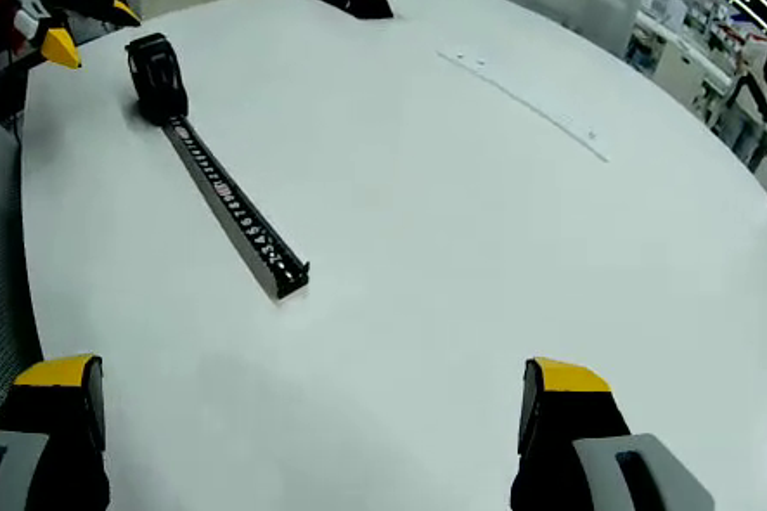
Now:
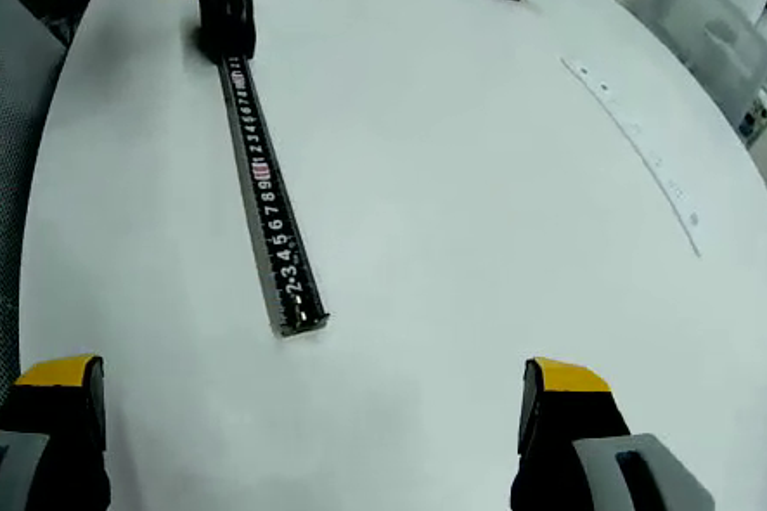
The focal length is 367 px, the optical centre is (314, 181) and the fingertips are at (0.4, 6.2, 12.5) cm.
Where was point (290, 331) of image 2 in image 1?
[283, 293]
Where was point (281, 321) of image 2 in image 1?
[275, 288]
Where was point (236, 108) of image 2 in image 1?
[188, 152]
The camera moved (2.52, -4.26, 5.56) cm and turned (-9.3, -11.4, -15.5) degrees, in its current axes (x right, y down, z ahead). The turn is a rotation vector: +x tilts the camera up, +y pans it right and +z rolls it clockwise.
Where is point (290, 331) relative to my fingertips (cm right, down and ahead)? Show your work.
In image 1: (283, 293)
Lens distortion: small
Without the rotation = (283, 293) rotated by (9.3, 11.4, 15.5) degrees = (335, 229)
Disparity in y = 229 - 331 = -102 px
Pixels from centre = 229 - 181 = 48 px
Depth = (focal length * move down - pixels from centre * move ahead) / disparity = (367 * (-4.26) - 48 * 5.56) / (-102) = (-1563.42 - 266.88) / (-102) = -1830.3 / (-102) = 17.9 cm
Right of the camera ≈ -1.3 cm
Down from the camera ≈ 7.8 cm
Offset = (right, down, depth) - fingertips = (-1.3, 7.8, 17.9) - (0.4, 6.2, 12.5) = (-1.7, 1.6, 5.4) cm
Would the fingertips close on that exact spot? no
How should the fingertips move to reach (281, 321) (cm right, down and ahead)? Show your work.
In image 1: (275, 288)
Lens distortion: small
Without the rotation = (275, 288) rotated by (9.3, 11.4, 15.5) degrees = (329, 222)
Disparity in y = 222 - 321 = -99 px
Pixels from centre = 222 - 181 = 41 px
Depth = (focal length * move down - pixels from centre * move ahead) / disparity = (367 * (-4.26) - 41 * 5.56) / (-99) = (-1563.42 - 227.96) / (-99) = -1791.38 / (-99) = 18.1 cm
Right of the camera ≈ -1.7 cm
Down from the camera ≈ 7.3 cm
Offset = (right, down, depth) - fingertips = (-1.7, 7.3, 18.1) - (0.4, 6.2, 12.5) = (-2.1, 1.1, 5.6) cm
Would the fingertips close on that exact spot? no
